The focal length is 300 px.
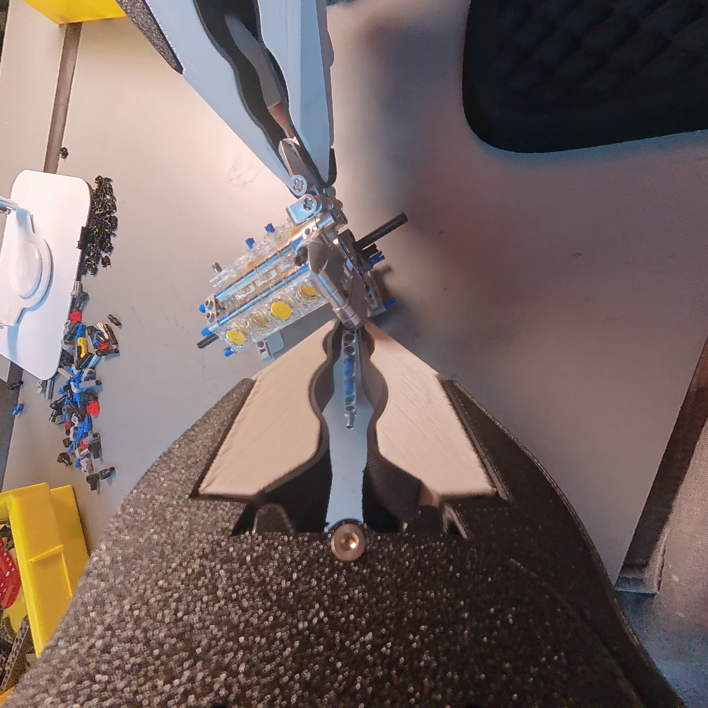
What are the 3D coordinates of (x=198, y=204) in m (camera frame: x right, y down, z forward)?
(-0.136, -0.131, 0.260)

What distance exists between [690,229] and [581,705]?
0.652 ft

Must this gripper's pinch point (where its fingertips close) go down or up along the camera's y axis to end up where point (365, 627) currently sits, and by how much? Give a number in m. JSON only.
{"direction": "down", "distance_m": 0.054}

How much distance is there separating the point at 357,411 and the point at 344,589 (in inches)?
6.13

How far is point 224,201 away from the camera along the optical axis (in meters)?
0.250

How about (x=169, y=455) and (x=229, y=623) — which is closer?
(x=229, y=623)

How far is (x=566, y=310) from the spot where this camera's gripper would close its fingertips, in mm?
115

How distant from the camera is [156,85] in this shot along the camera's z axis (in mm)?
281

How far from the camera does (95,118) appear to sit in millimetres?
315

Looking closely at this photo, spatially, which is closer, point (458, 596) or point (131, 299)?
point (458, 596)

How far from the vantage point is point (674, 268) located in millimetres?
144

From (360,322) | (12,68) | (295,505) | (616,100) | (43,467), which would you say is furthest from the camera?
(12,68)

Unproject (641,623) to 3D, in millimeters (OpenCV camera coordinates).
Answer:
(140, 131, 145)

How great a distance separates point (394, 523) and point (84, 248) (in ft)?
1.307

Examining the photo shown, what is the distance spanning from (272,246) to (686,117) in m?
0.201

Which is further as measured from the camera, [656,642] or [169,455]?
[656,642]

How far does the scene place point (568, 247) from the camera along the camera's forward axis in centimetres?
16.1

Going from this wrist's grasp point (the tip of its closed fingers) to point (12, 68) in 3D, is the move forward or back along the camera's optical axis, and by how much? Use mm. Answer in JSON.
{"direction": "forward", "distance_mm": 226}

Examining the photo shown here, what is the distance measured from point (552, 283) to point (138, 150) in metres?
0.379

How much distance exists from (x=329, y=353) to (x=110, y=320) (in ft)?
0.978

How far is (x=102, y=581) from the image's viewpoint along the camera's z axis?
5.0 centimetres

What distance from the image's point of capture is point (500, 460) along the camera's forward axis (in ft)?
0.234

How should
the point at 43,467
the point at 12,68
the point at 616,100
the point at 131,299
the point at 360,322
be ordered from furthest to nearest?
the point at 12,68
the point at 43,467
the point at 131,299
the point at 616,100
the point at 360,322

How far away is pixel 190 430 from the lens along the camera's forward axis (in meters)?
0.080

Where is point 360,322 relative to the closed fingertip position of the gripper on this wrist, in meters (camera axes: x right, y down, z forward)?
(0.003, 0.002, -0.036)

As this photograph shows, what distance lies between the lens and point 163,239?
275 mm

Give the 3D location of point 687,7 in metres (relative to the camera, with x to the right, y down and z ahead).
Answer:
(0.145, -0.151, 0.129)
